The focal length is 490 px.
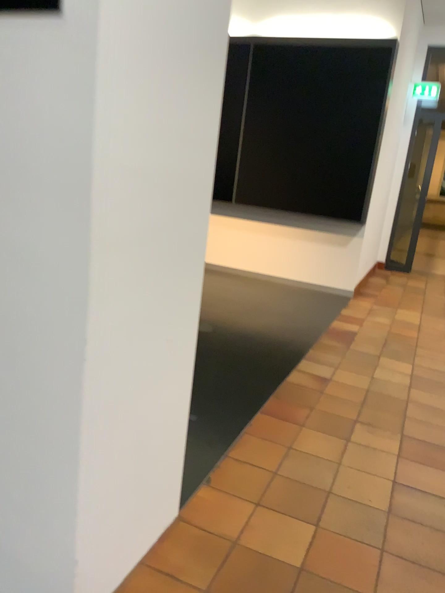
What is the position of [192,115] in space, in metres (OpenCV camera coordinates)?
(-0.08, -0.49, 1.39)

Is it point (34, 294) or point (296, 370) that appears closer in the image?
point (34, 294)

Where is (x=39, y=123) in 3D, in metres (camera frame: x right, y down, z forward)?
(-0.39, -0.36, 1.05)

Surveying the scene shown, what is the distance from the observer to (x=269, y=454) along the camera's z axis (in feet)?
7.68

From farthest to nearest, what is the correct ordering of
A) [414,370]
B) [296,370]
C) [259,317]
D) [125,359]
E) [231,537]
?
[259,317] > [414,370] > [296,370] > [231,537] > [125,359]

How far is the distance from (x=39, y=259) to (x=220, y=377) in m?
2.13

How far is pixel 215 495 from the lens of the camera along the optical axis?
2008 mm

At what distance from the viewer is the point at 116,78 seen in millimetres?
1066

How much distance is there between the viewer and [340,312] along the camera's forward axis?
472 centimetres

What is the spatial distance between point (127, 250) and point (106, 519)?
79 centimetres

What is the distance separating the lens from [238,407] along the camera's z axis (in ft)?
9.09

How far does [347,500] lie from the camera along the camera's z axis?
2068 mm

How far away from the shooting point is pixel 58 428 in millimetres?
1216

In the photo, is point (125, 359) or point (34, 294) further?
point (125, 359)

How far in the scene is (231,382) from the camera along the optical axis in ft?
10.1

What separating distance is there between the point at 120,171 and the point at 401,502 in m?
1.81

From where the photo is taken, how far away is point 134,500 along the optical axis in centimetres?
154

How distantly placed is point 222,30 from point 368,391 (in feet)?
7.89

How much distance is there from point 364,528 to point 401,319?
10.2 feet

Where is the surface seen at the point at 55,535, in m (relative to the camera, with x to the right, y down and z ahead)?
(-0.43, 0.64, 1.29)

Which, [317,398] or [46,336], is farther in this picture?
[317,398]

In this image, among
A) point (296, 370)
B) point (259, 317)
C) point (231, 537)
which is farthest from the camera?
point (259, 317)

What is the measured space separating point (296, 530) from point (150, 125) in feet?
5.04
